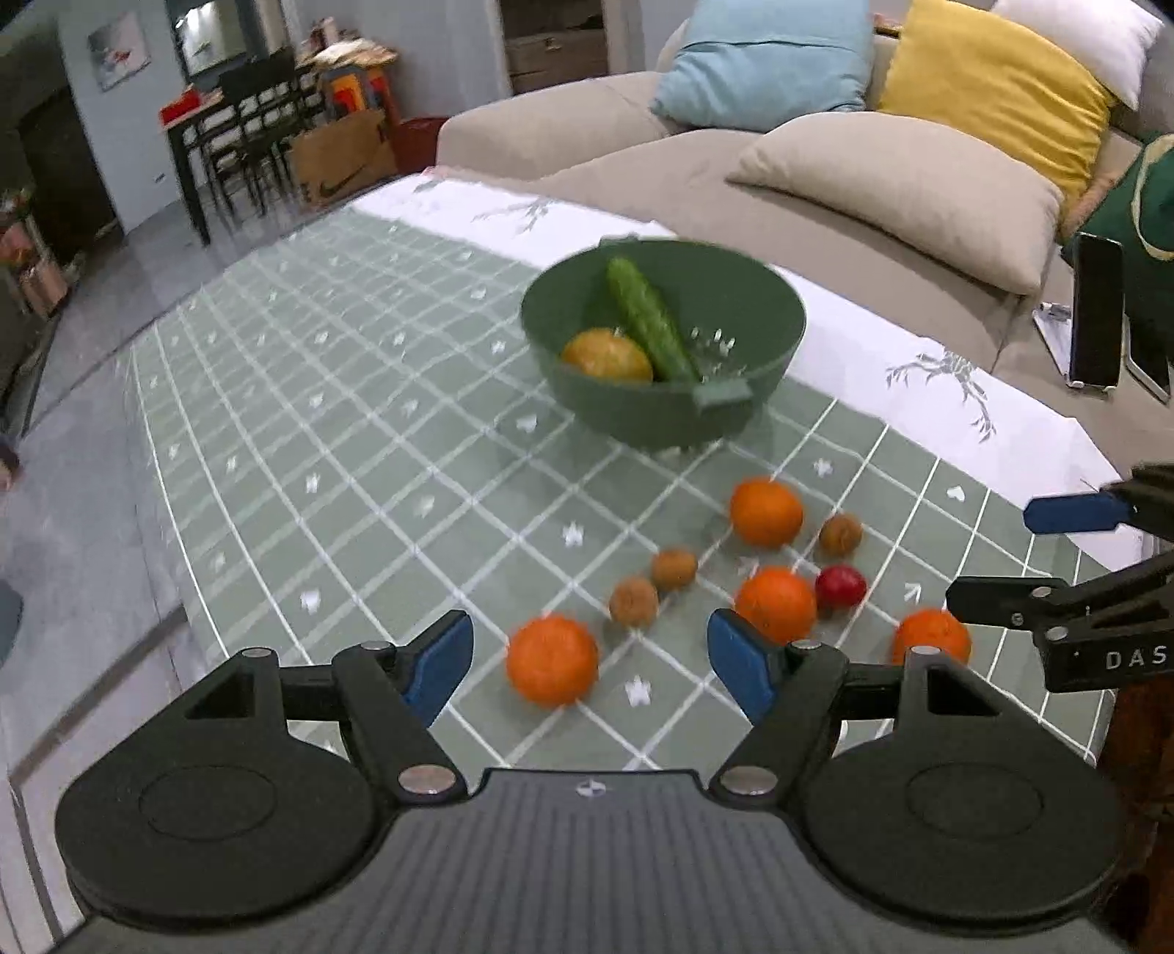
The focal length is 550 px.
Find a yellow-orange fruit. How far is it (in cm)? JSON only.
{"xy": [607, 354], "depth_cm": 35.4}
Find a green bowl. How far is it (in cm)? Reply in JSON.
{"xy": [734, 309], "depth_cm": 41.1}
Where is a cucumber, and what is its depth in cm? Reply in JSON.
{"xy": [650, 320], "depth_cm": 38.7}
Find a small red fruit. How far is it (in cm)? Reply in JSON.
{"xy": [841, 585], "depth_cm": 27.3}
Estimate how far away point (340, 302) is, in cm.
55.9
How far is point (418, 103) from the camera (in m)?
2.105
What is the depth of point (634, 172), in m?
0.733
